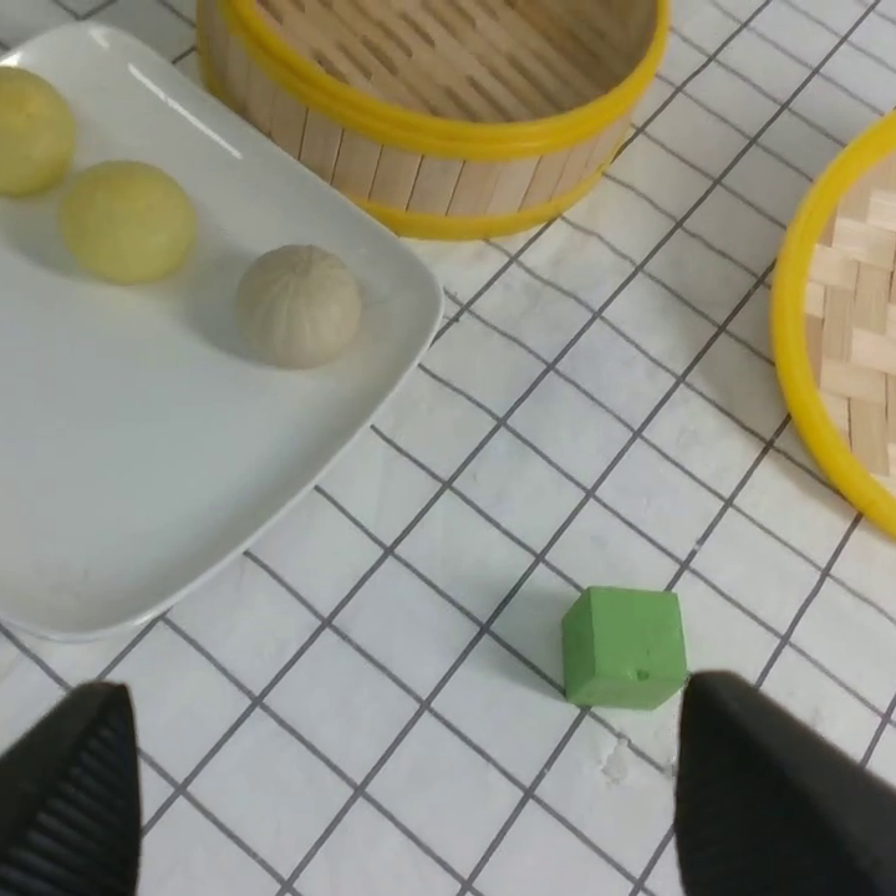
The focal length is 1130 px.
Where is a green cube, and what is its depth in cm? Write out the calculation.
Pixel: (625, 663)
Edges: (563, 648), (683, 648)
Apparent size = 683 − 563 = 120 px
Actual size ≈ 4.4 cm
Distance from the camera = focal length × actual size / apparent size = 1130 × 4.4 / 120 = 41.4 cm
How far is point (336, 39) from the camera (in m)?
0.542
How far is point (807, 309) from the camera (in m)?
0.502
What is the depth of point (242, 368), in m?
0.464
